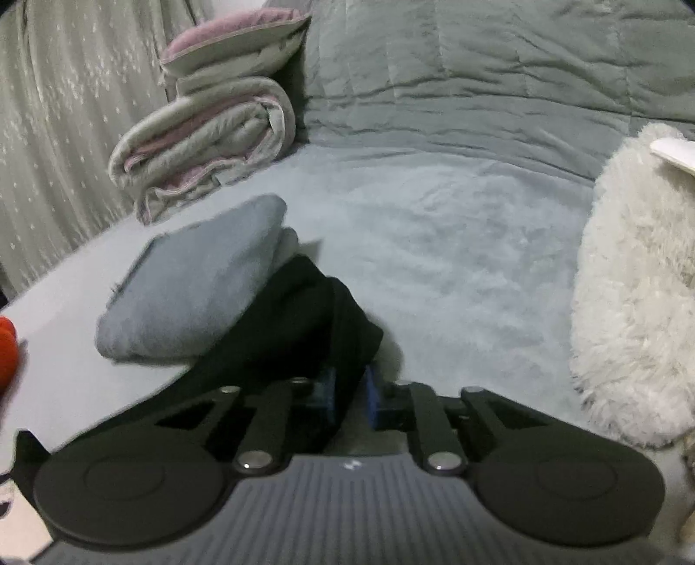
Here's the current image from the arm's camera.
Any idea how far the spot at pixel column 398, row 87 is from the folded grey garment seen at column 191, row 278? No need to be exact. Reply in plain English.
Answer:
About 18 inches.
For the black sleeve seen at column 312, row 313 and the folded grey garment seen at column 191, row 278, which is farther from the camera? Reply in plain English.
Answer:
The folded grey garment is further.
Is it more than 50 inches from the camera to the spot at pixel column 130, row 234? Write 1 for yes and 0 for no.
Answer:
0
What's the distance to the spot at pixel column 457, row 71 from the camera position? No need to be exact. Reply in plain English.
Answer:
That's 14 inches.
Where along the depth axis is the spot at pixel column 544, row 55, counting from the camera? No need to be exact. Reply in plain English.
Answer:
Around 9 inches.
